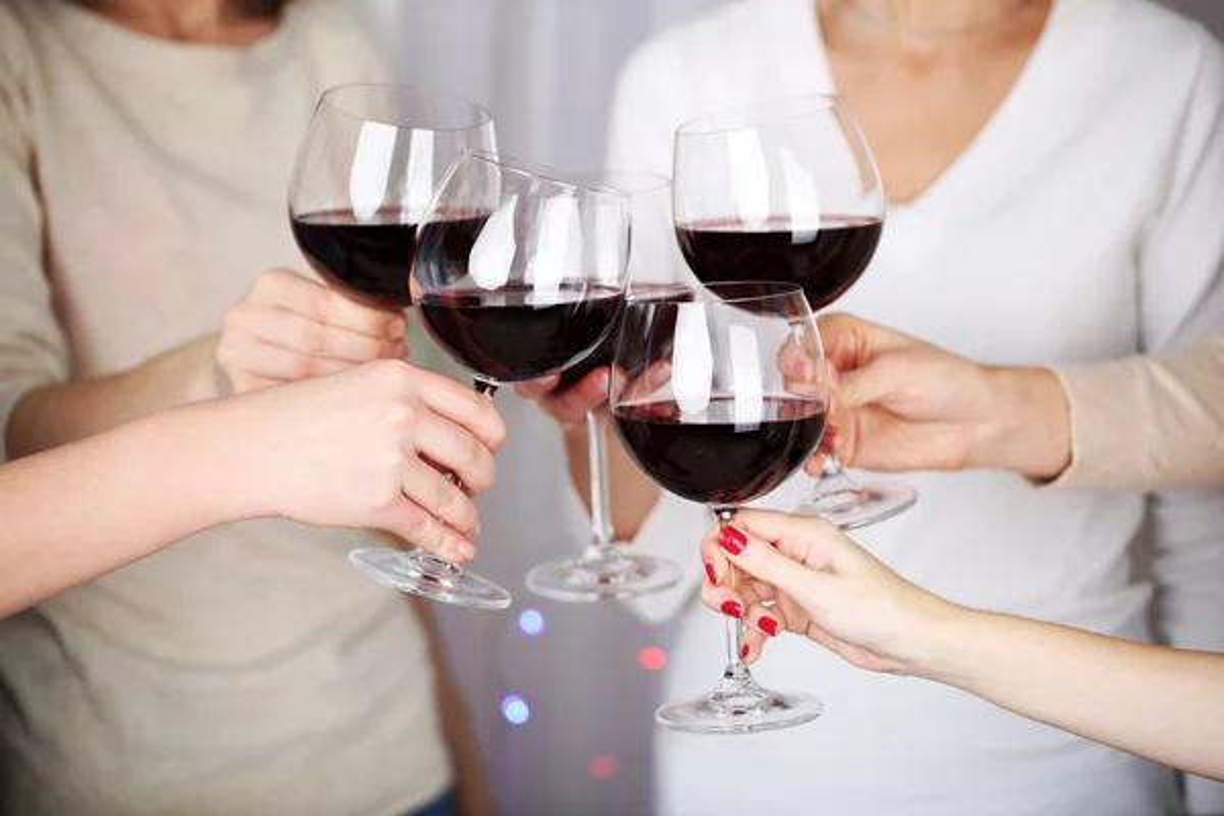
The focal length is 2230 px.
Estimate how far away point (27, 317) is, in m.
1.237
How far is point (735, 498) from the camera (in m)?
0.930
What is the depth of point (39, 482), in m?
0.966
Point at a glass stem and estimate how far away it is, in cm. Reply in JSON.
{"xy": [733, 623], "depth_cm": 94.7}
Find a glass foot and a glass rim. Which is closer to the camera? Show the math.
Glass foot: at (739, 710), depth ≈ 95.0 cm
Glass rim: at (759, 115), depth ≈ 106.6 cm
Compare the depths: 95.0 < 106.6
Closer: glass foot
